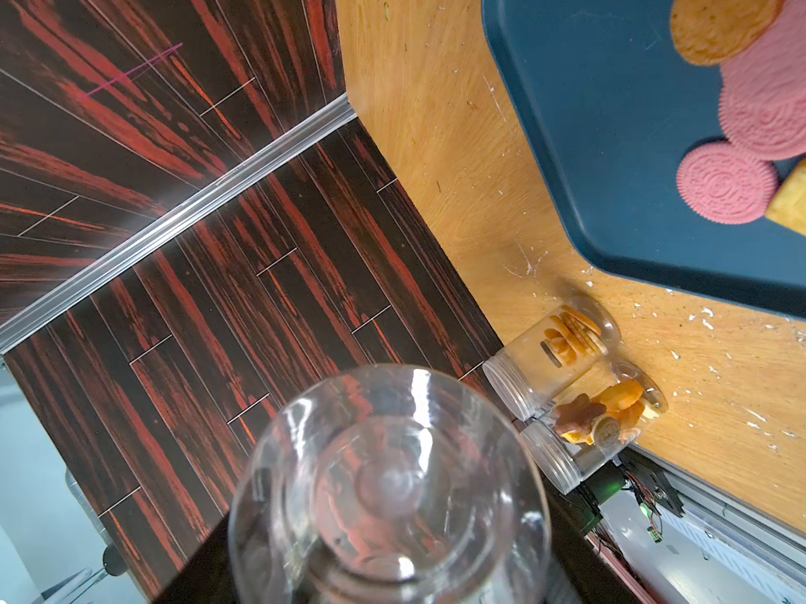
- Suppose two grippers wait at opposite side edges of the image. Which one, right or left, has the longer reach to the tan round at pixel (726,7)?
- left
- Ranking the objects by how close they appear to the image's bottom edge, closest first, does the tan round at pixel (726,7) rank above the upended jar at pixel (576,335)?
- no
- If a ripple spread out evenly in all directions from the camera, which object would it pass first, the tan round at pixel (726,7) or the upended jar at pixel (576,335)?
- the tan round
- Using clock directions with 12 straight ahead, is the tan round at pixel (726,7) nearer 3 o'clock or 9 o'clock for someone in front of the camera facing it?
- 9 o'clock
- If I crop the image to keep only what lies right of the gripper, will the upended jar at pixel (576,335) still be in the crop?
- yes
